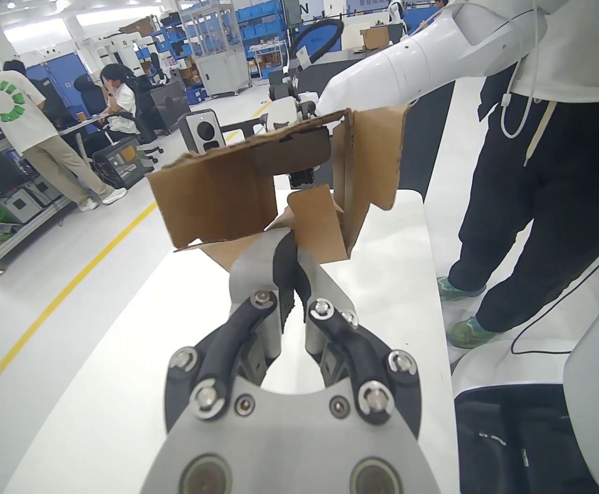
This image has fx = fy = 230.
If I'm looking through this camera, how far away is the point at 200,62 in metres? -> 4.66 m
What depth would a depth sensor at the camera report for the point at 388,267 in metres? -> 0.42 m
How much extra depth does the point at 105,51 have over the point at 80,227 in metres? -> 0.85 m
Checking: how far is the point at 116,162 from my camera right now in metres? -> 2.35 m
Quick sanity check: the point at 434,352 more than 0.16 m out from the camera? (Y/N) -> Y
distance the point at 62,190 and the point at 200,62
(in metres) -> 4.38 m
